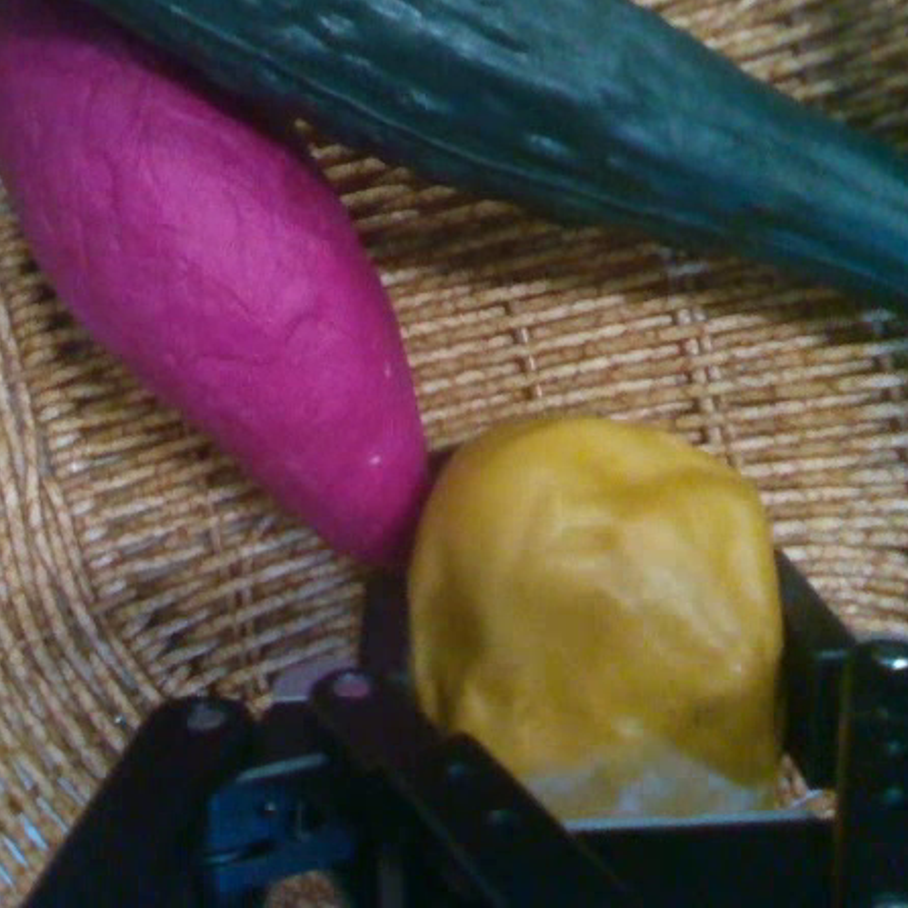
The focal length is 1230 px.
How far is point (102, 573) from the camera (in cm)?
22.2
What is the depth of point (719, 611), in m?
0.155
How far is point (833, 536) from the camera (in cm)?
21.0
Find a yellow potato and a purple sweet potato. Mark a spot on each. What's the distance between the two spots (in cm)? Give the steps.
Yellow potato: at (595, 613), depth ~ 15.5 cm
Purple sweet potato: at (198, 267), depth ~ 16.9 cm
Gap across the image ~ 6.9 cm
Depth gap = 16.9 - 15.5 = 1.4 cm
Straight-line distance = sqrt(gap across the image**2 + depth gap**2) = sqrt(6.9**2 + 1.4**2) = 7.0 cm
